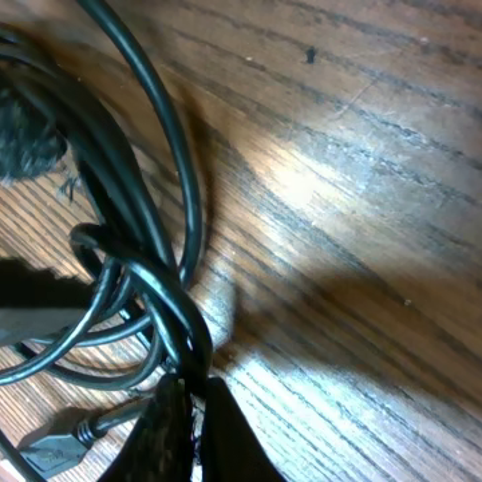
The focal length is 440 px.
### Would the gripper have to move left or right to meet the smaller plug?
Left.

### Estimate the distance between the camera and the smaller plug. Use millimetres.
153 mm.

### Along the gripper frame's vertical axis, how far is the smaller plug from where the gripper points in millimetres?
Down by 60 mm.

